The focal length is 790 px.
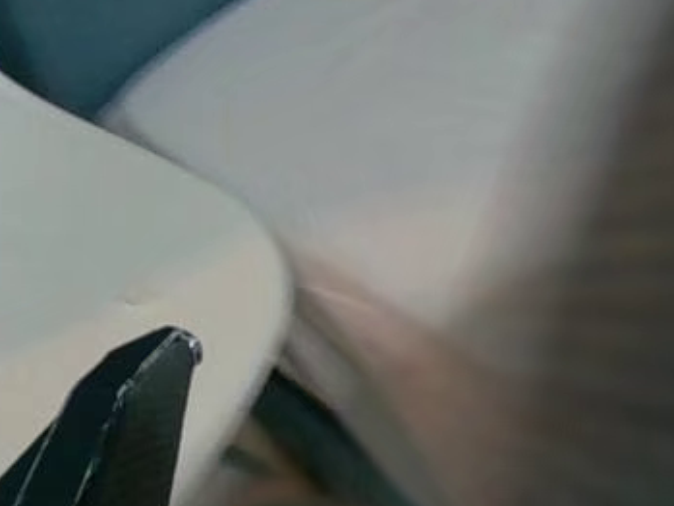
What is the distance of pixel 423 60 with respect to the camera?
0.79m

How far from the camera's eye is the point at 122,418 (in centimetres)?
8.7

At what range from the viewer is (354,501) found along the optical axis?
2.671 feet

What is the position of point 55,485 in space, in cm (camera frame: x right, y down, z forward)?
(-2.8, 2.3, 8.0)

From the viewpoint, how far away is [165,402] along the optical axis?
9.9cm

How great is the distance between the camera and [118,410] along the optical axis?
87mm

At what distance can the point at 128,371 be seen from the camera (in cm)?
9.4

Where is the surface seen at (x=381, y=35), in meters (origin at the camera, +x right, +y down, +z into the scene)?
(0.047, -0.225, 0.815)

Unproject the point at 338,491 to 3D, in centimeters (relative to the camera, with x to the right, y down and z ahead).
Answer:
(0.3, 24.8, 82.0)

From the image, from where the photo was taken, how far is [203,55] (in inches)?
33.28

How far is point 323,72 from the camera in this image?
31.54 inches

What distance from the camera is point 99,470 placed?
0.08 m
